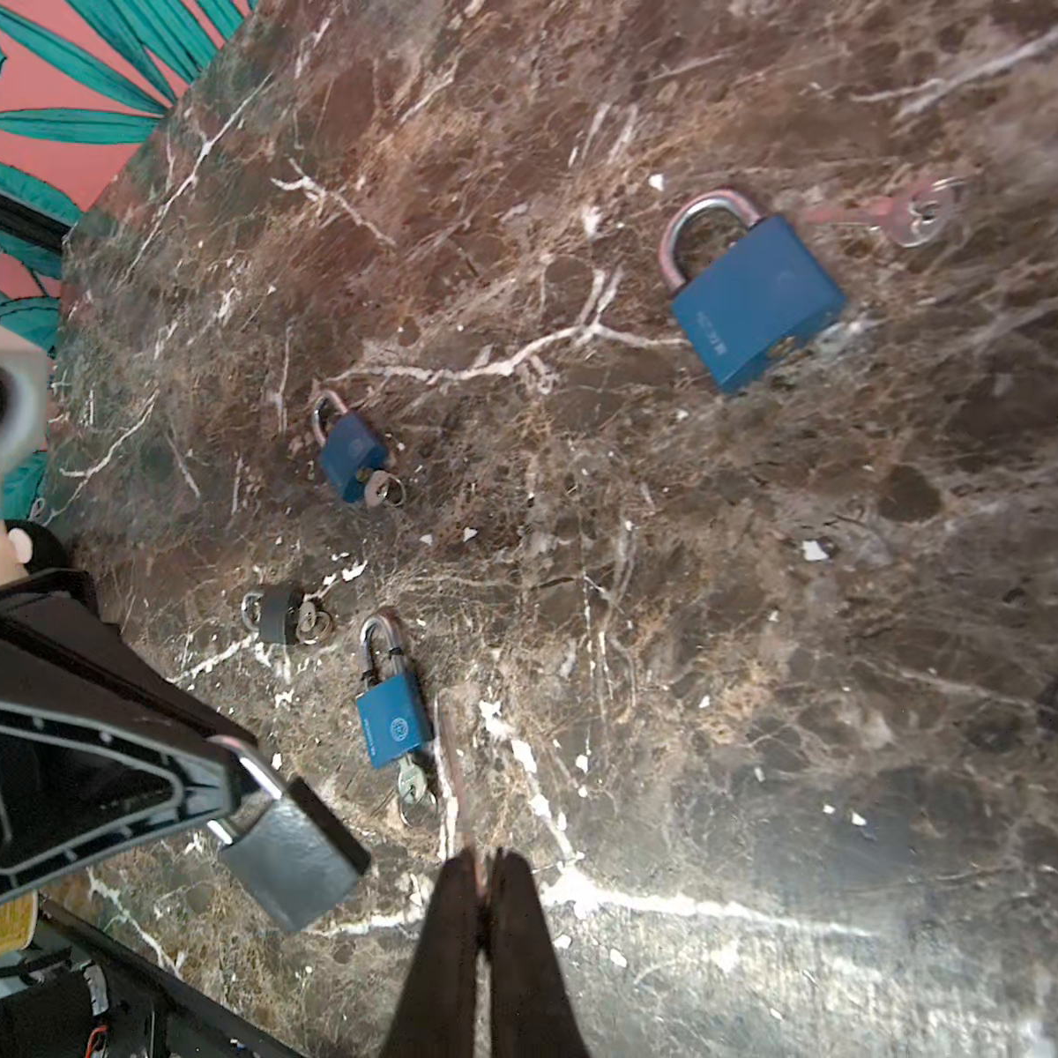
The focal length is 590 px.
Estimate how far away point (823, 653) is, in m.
0.194
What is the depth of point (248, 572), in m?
0.409
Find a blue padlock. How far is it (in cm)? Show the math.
Location: (392, 707)
Opposite edges: (363, 623), (404, 756)
Size in pixels = sqrt((404 - 363)**2 + (756 - 623)**2) = 139 px
Real size ~ 7.2 cm
Distance from the camera = focal length * real size / size in pixels = 590 * 7.2 / 139 = 30.6 cm
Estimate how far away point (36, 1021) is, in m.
0.416
